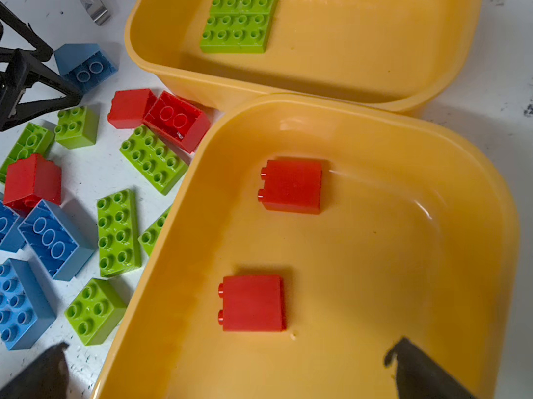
Comparing the green lego near <94, 313> with the blue brick near <23, 315>, the object closer to the gripper's fingertips is the green lego.
To line up with the gripper, the square green brick near <75, 131> should be shifted sideways, as seen in the image, to the right.
Considering only the image's vertical axis, the way the square green brick near <75, 131> lies from the blue brick near <23, 315> is up.
